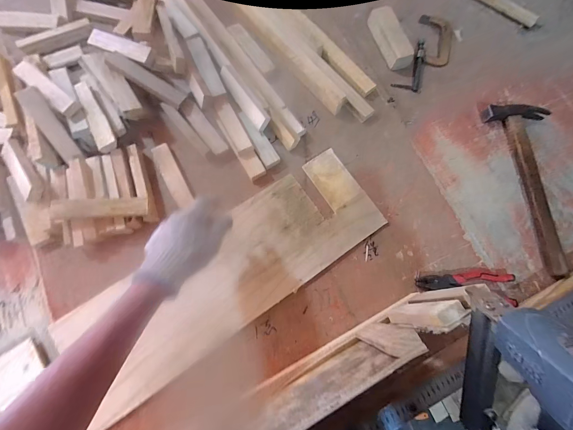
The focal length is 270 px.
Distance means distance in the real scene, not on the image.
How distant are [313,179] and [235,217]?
0.182 metres

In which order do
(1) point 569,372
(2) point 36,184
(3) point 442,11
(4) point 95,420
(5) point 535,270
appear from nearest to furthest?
(1) point 569,372 < (4) point 95,420 < (2) point 36,184 < (5) point 535,270 < (3) point 442,11

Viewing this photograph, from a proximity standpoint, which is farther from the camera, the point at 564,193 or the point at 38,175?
the point at 564,193

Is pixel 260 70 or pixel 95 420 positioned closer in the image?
pixel 95 420

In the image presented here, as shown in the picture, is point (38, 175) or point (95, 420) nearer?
point (95, 420)

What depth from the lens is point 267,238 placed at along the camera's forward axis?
52.5 centimetres

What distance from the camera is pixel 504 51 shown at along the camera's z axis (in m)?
0.694

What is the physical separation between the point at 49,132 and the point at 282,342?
595 millimetres

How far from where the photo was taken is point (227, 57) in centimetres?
61.2

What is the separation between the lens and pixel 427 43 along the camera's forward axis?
2.250ft

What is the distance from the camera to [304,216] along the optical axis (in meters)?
0.547

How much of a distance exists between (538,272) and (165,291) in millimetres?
693

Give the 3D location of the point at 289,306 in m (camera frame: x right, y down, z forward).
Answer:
(0.006, 0.173, 0.507)

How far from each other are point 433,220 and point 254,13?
64.5 centimetres

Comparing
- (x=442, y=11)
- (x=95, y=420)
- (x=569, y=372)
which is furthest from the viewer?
(x=442, y=11)

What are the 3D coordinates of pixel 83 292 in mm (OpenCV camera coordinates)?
(-378, 145, 502)

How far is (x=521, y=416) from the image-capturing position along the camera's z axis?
26.5cm

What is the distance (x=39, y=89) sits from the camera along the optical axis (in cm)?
51.4

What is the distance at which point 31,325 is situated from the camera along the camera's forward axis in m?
0.490

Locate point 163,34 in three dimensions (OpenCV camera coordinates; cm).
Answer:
(-26.4, -38.5, 57.8)

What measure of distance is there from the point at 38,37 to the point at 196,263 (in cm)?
68.9

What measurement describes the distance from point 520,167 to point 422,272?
0.341 metres

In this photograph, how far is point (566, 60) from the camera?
671 millimetres
